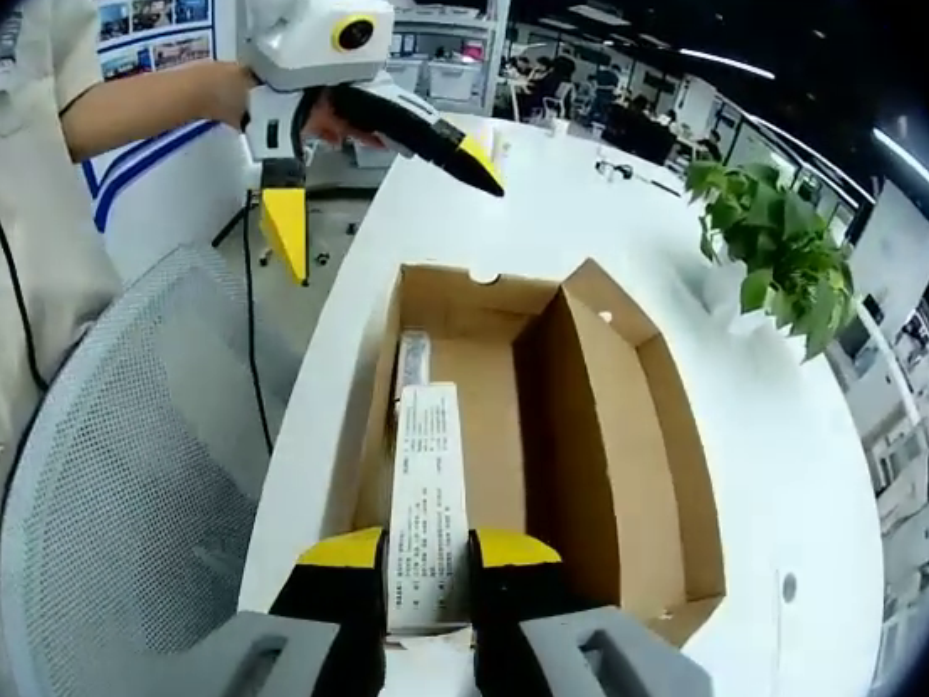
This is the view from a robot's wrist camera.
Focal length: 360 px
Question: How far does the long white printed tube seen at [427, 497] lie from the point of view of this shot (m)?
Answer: About 0.125 meters.

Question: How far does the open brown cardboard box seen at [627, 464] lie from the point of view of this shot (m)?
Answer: About 0.221 meters.

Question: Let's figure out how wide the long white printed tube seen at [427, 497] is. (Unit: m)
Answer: Around 0.027 meters, I'd say.

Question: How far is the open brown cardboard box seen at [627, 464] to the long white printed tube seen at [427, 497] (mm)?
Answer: roughly 174 millimeters

